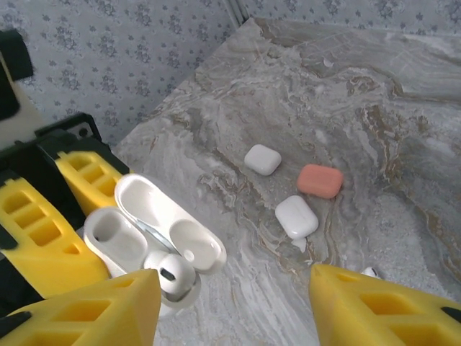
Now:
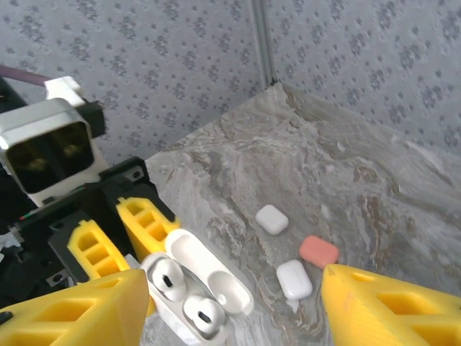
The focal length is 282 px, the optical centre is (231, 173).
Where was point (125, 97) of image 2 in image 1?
[85, 73]
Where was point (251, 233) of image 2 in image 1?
[243, 181]
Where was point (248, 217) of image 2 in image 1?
[237, 164]
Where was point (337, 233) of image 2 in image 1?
[338, 156]
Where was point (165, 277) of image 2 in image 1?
moved
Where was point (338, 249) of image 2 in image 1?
[342, 172]
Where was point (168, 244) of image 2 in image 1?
moved
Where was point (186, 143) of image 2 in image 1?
[163, 108]
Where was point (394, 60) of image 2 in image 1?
out of view
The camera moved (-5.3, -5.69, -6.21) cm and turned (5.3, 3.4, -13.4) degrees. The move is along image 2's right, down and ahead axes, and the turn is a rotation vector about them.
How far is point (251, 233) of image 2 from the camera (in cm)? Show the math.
In image 1: (243, 181)
Lens distortion: small
Corrected for the turn = (243, 181) rotated by (-5.3, -3.4, 13.4) degrees = (221, 208)
Shift in x = 221 - 251 = -30 px
Pixels from centre = 221 - 231 = -10 px
Depth = (focal length * move right - pixels from centre * move ahead) / shift = (282 * (-5.3) - (-10) * (-6.21)) / (-30) = (-1494.6 - 62.1) / (-30) = -1556.7 / (-30) = 51.9 cm
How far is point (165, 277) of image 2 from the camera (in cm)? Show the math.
In image 1: it moved, so can't triangulate
Estimated depth ≈ 14.5 cm
